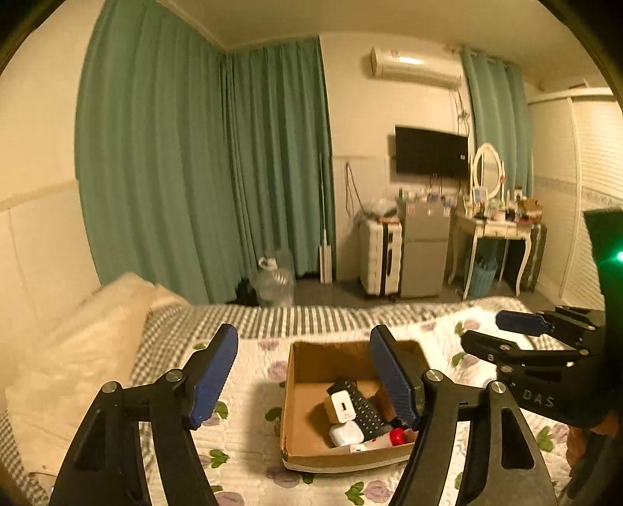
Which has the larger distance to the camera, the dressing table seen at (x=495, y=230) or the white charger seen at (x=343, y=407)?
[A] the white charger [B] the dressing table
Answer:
B
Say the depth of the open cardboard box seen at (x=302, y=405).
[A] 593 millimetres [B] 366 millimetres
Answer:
B
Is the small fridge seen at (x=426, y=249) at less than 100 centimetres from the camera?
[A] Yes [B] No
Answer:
B
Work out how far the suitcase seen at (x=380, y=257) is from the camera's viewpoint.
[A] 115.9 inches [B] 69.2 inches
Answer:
B
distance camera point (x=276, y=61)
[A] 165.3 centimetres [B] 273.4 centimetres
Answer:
A
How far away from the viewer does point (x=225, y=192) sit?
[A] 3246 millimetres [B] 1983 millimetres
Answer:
B
